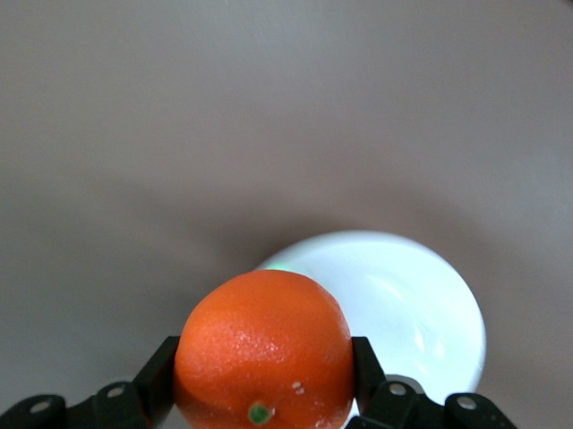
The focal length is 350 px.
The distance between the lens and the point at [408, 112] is 11 inches.
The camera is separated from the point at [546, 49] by 10 inches.
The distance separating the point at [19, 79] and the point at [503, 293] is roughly 17 inches.
